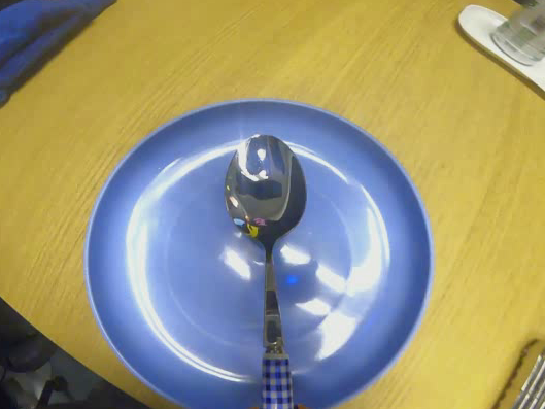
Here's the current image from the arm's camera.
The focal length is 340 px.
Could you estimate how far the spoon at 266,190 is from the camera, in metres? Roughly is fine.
Around 0.17 metres.
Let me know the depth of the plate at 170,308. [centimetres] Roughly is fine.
Looks like 19 centimetres.
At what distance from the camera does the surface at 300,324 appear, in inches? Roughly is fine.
8 inches.
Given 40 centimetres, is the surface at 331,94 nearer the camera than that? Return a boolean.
True
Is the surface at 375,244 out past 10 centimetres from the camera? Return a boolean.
True
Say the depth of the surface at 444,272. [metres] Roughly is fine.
About 0.21 metres.
